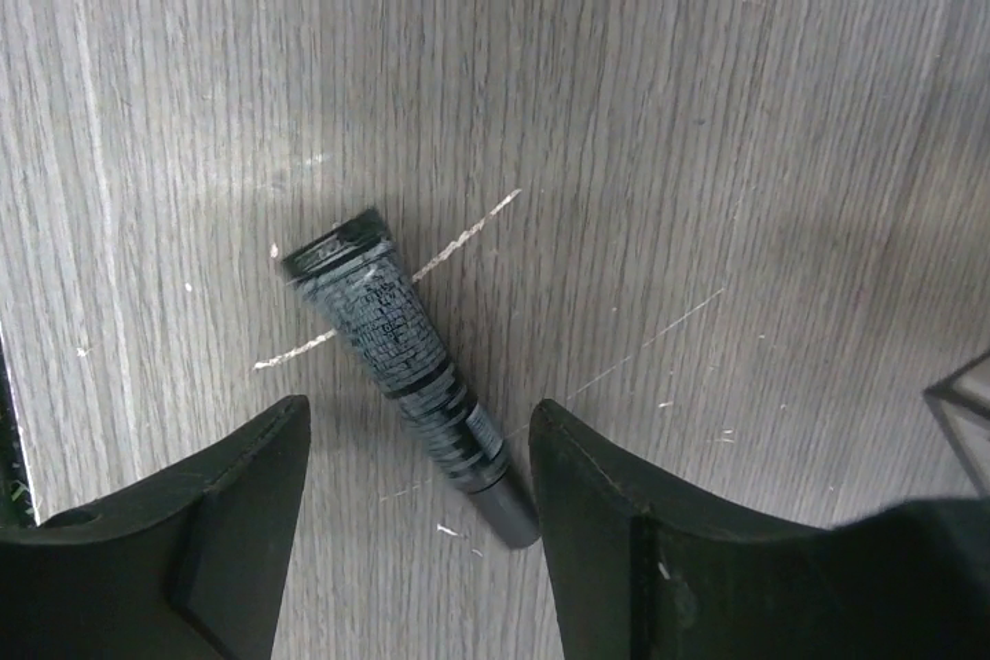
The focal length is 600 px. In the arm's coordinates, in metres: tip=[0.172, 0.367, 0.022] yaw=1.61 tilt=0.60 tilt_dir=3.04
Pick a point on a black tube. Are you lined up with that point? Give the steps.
Black tube: pixel (347, 274)
Going straight down, the gripper lands at: (415, 409)
Gap right in the image ~ -0.016 m
Gap up in the image ~ 0.036 m
Image right, in the arm's axes = (cos(yaw), sin(yaw)) = (cos(1.61), sin(1.61)) = (-0.039, 0.999)
Image up, in the arm's axes = (-sin(yaw), cos(yaw)) = (-0.999, -0.039)
Move = gap right * image right + gap up * image up = -0.016 * (-0.039, 0.999) + 0.036 * (-0.999, -0.039) = (-0.035, -0.017) m
Target = tip + move = (0.172, 0.367) + (-0.035, -0.017) = (0.137, 0.350) m
Length of the move = sqrt((-0.035)**2 + (-0.017)**2) = 0.039 m
Lined up (within 0.02 m)? 0.039 >= 0.02, so no
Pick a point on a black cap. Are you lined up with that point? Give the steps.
Black cap: pixel (505, 505)
Going straight down, the gripper lands at: (415, 409)
Gap right in the image ~ 0.025 m
Gap up in the image ~ -0.031 m
Image right, in the arm's axes = (cos(yaw), sin(yaw)) = (cos(1.61), sin(1.61)) = (-0.039, 0.999)
Image up, in the arm's axes = (-sin(yaw), cos(yaw)) = (-0.999, -0.039)
Move = gap right * image right + gap up * image up = 0.025 * (-0.039, 0.999) + (-0.031) * (-0.999, -0.039) = (0.030, 0.026) m
Target = tip + move = (0.172, 0.367) + (0.030, 0.026) = (0.202, 0.393) m
Length of the move = sqrt(0.030**2 + 0.026**2) = 0.040 m
Lined up (within 0.02 m)? 0.040 >= 0.02, so no
